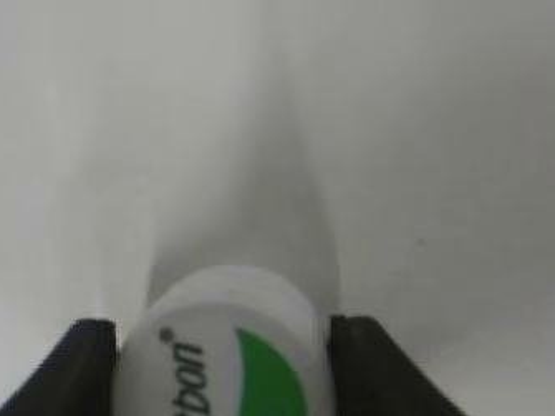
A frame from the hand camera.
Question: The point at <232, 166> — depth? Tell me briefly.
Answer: Depth: 11.8 cm.

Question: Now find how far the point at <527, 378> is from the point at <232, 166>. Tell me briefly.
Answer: Roughly 5.4 cm in a straight line.

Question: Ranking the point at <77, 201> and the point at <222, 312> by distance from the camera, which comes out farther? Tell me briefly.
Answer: It would be the point at <77, 201>.

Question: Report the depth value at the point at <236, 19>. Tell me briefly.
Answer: About 11.2 cm from the camera.

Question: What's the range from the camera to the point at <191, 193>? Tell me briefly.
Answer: The camera is 11.9 cm from the point at <191, 193>.

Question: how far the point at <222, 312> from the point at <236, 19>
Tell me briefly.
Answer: I get 4.1 cm.

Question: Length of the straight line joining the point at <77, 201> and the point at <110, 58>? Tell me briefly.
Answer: About 2.2 cm.

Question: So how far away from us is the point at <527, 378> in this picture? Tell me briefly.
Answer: Around 12.4 cm.

